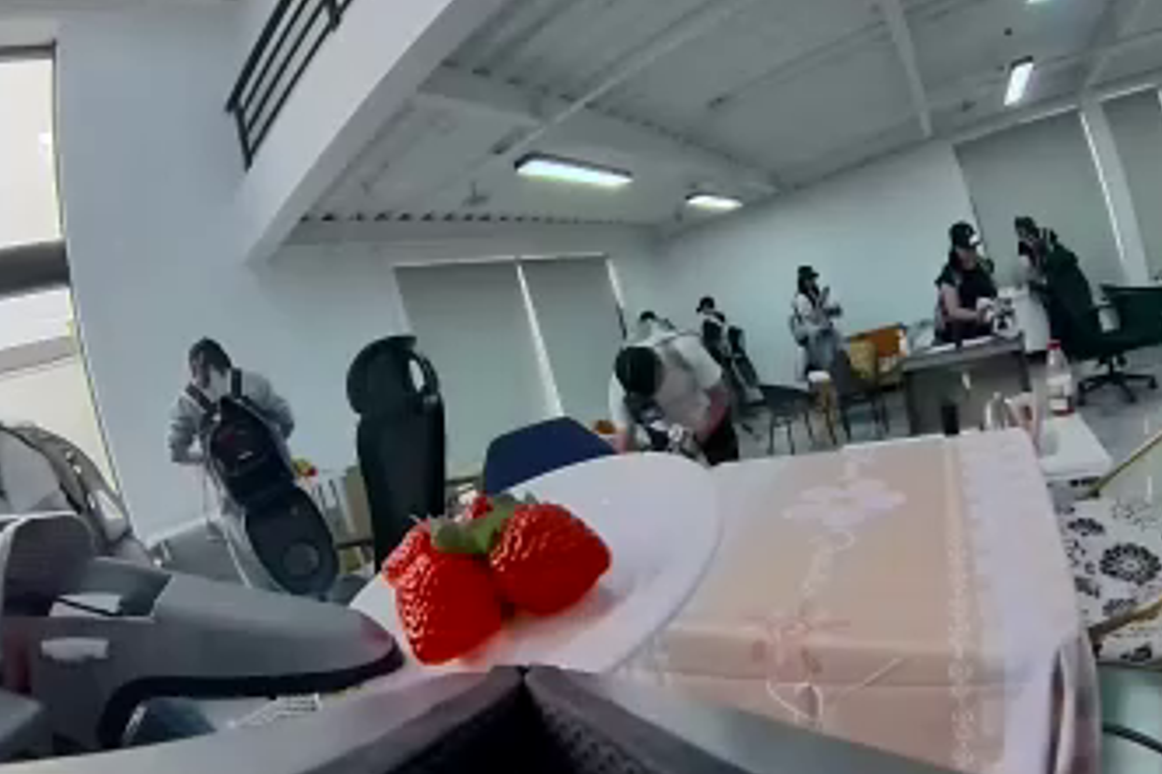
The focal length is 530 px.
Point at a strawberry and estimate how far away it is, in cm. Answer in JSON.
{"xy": [551, 558], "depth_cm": 15.0}
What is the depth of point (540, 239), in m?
5.319
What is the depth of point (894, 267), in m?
4.499
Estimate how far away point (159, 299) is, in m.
3.070
